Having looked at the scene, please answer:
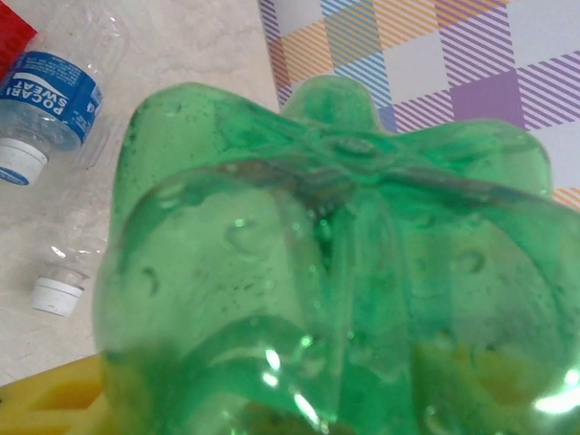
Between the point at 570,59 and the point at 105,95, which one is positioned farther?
the point at 570,59

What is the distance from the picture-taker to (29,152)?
255 millimetres

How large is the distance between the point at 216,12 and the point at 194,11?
0.154ft

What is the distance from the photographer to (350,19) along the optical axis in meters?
0.621

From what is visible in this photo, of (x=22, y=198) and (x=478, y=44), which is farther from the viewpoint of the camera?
(x=478, y=44)

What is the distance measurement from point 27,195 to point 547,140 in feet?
2.016

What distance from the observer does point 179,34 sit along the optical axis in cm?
45.1

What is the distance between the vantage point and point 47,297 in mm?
279

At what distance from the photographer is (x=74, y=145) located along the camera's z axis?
11.14 inches

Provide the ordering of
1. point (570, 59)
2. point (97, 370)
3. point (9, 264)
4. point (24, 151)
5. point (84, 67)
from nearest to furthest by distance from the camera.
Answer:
point (97, 370) → point (24, 151) → point (9, 264) → point (84, 67) → point (570, 59)

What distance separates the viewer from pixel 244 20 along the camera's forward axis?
1.880 ft

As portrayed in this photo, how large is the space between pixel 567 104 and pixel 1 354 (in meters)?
0.671

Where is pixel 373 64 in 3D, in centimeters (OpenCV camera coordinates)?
(13.8, -25.2, 61.7)

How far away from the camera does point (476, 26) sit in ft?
1.754

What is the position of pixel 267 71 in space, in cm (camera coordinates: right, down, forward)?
(-3.7, -23.8, 60.9)

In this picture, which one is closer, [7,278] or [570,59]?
[7,278]

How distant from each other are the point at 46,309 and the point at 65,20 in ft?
0.839

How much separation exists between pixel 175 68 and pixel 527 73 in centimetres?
47.0

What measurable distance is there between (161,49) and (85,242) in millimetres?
239

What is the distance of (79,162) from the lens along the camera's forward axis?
0.329 meters

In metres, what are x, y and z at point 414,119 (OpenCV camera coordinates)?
(0.200, -0.157, 0.601)

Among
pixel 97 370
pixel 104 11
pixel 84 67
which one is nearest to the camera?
pixel 97 370

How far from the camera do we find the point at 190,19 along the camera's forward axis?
1.551 feet
